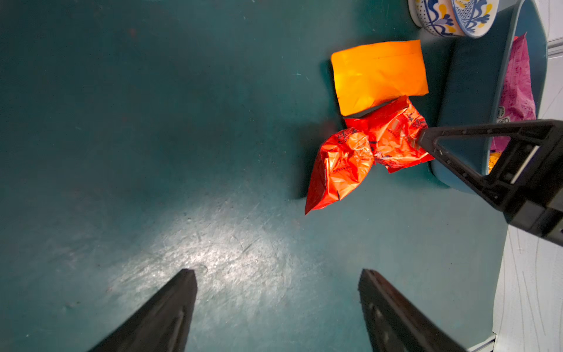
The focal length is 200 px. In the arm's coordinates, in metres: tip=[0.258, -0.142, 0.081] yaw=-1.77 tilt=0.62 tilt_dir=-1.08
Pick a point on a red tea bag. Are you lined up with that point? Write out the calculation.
Red tea bag: at (393, 136)
Going straight down, the gripper lands at: (235, 230)
Offset right in the picture ≈ 0.136 m
Offset up in the picture ≈ 0.073 m
Picture right, in the arm's axes = (cos(yaw), sin(yaw)) = (cos(-1.77), sin(-1.77)) = (-0.198, -0.980)
Picture up, in the arm's axes = (-sin(yaw), cos(yaw)) = (0.980, -0.198)
Move = offset right * picture right + offset up * picture up = 0.136 * (-0.198, -0.980) + 0.073 * (0.980, -0.198) = (0.045, -0.148) m
Target = tip + move = (0.258, -0.142) + (0.045, -0.148) = (0.303, -0.290) m
Length of the move = sqrt(0.045^2 + (-0.148)^2) = 0.155 m
Lined up (within 0.02 m)? 0.155 >= 0.02, so no
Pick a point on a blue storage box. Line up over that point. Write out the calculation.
Blue storage box: at (468, 91)
Going straight down, the gripper lands at: (235, 230)
Offset right in the picture ≈ 0.291 m
Offset up in the picture ≈ 0.131 m
Picture right, in the arm's axes = (cos(yaw), sin(yaw)) = (cos(-1.77), sin(-1.77)) = (-0.198, -0.980)
Picture up, in the arm's axes = (-sin(yaw), cos(yaw)) = (0.980, -0.198)
Move = offset right * picture right + offset up * picture up = 0.291 * (-0.198, -0.980) + 0.131 * (0.980, -0.198) = (0.071, -0.311) m
Target = tip + move = (0.258, -0.142) + (0.071, -0.311) = (0.329, -0.453) m
Length of the move = sqrt(0.071^2 + (-0.311)^2) = 0.319 m
Lined up before the move (within 0.02 m)? 0.319 >= 0.02, so no
